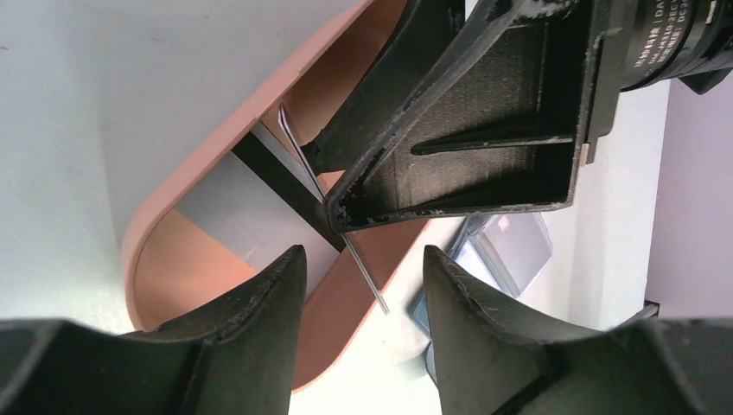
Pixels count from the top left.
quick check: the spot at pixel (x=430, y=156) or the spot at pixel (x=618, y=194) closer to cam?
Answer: spot at pixel (x=430, y=156)
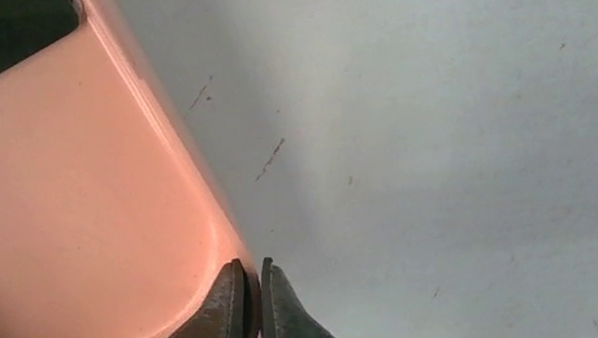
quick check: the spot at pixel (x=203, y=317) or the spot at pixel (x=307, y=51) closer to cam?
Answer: spot at pixel (x=203, y=317)
